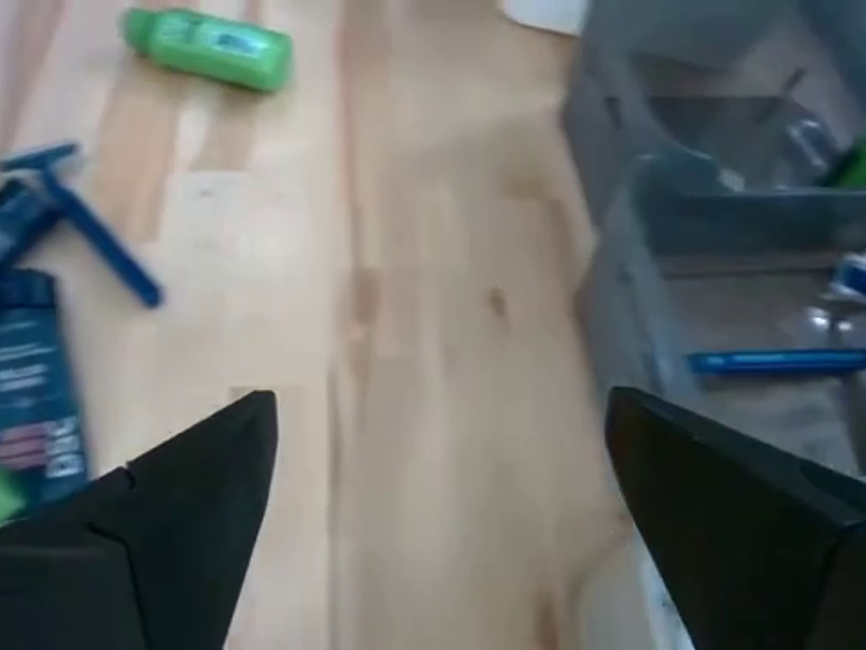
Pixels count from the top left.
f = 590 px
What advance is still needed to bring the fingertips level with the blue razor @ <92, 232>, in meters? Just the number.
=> 0.189
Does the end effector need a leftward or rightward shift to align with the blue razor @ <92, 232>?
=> left
